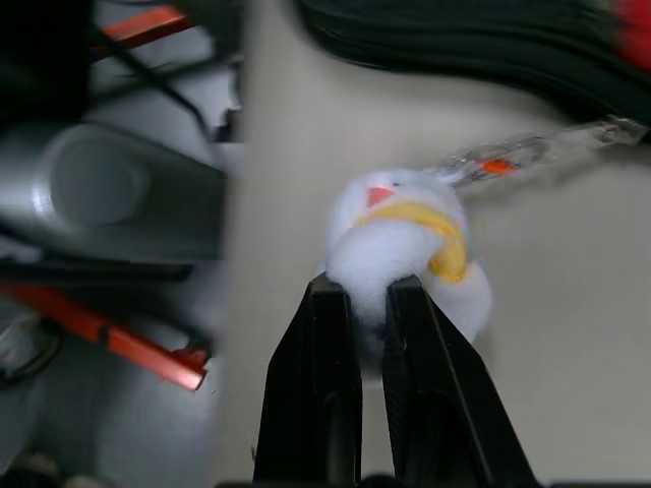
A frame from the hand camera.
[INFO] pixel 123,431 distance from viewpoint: 0.843 m
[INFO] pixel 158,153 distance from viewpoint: 0.309 m
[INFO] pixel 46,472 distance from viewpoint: 0.848 m
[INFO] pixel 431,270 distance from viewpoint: 0.094 m
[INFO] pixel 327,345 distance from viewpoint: 0.068 m
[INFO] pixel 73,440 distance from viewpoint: 0.850 m
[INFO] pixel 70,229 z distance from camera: 0.255 m
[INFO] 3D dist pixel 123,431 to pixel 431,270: 0.957 m
